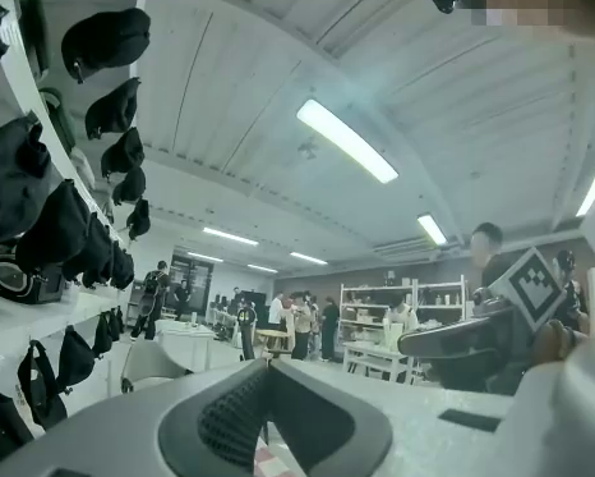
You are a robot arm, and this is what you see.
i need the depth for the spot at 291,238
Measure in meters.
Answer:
4.67
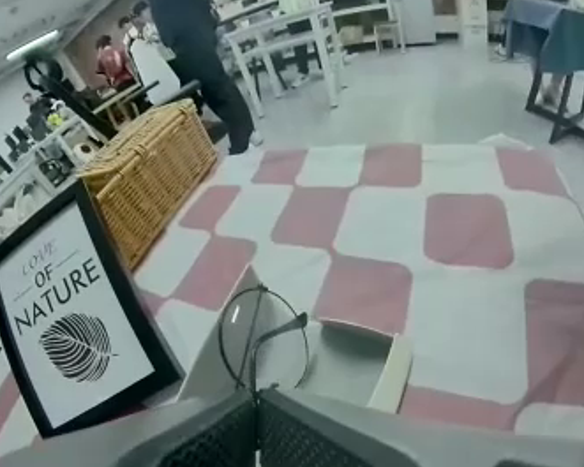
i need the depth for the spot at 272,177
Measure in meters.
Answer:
0.33
